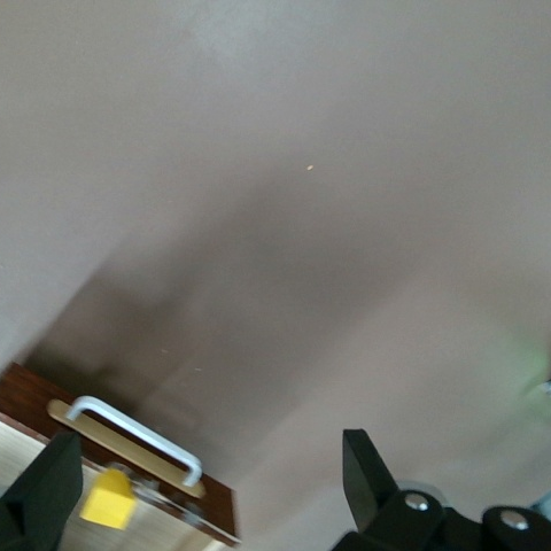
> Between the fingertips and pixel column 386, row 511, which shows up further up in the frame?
In the frame, the fingertips appear further up.
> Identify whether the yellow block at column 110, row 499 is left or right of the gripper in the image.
Pretty sure it's left.
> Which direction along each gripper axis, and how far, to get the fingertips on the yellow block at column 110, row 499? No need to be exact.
The TCP reaches the yellow block at column 110, row 499 after a tool-frame translation of 13 cm left, 22 cm down and 29 cm forward.
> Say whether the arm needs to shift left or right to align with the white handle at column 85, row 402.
Confirmed: left.
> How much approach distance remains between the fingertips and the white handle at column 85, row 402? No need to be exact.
30 cm forward.
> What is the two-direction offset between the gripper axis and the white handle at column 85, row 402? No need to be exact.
The gripper should go 15 cm left and 11 cm down.
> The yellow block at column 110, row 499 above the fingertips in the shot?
No.
